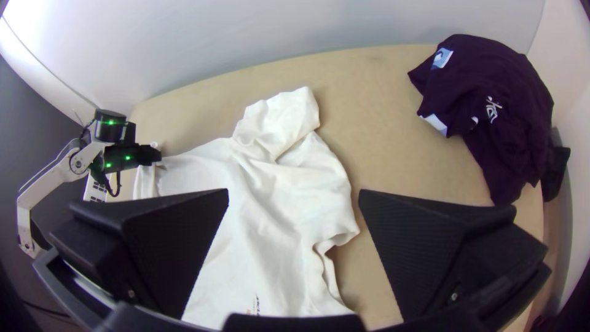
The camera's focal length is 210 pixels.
The point at (291, 224) is at a depth of 28.7 cm.
The point at (236, 45) lies at roughly 48.2 cm from the camera.
Looking at the point at (197, 222) and the point at (263, 80), what sits nearer the lens is the point at (197, 222).
The point at (362, 199) is at a depth of 10.2 cm.
The estimated distance from the point at (362, 199) to the point at (236, 45) is 50.3 cm.
The picture puts the point at (127, 86) at a depth of 60.6 cm.
The point at (263, 80) lies at a distance from the point at (197, 222) of about 42.5 cm.
